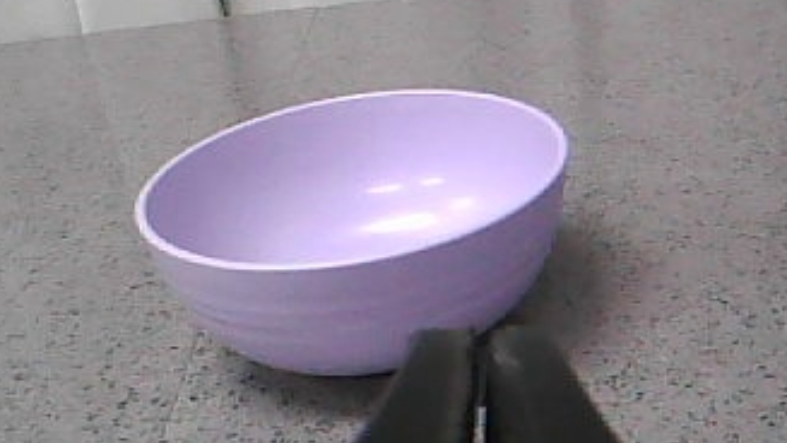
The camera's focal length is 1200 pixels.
If the end effector travels 0.5 m straight along where it's pointed, does it stop short of the bowl? no
How far across, left or right, is the bowl from the jaws? Answer in meters. left by 0.05 m
